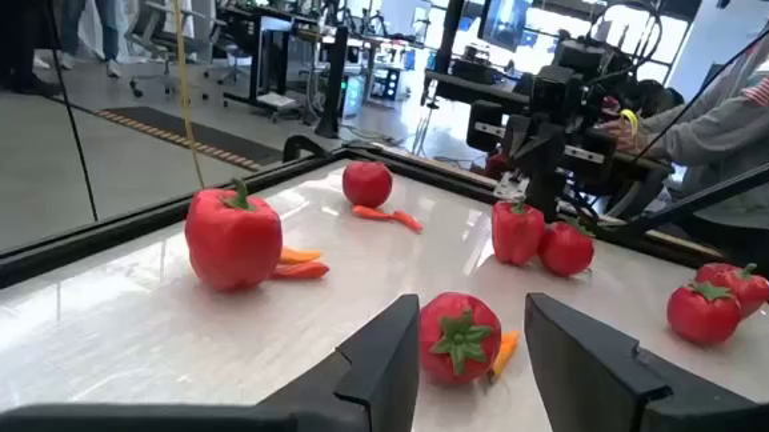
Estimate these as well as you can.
Quick question: if the gripper goes left, does it move toward the red pepper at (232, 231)? Answer yes or no.
yes
On screen, must the red pepper move down or up to reach the red tomato at (460, 326)?
down
To bring the red tomato at (460, 326) to the red pepper, is the motion to the right or to the left in the image?
left
